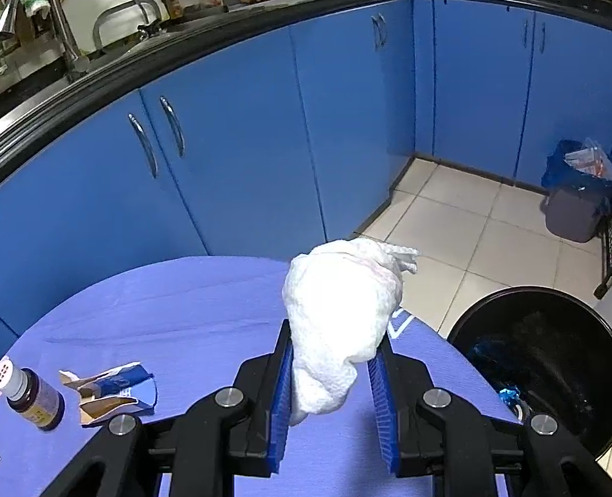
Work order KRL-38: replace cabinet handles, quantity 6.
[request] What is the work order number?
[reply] KRL-38
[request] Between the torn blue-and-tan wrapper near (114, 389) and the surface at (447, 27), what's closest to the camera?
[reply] The torn blue-and-tan wrapper near (114, 389)
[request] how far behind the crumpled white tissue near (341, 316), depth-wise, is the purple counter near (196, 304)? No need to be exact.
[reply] 0.22 metres
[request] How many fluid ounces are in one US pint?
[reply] 16 US fluid ounces
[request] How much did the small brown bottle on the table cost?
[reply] I can't tell its price from the photo.
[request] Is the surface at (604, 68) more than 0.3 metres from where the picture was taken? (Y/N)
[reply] Y
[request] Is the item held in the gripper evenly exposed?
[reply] No, parts are overexposed.
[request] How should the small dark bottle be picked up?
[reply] Grip its sides gently and keep it upright.
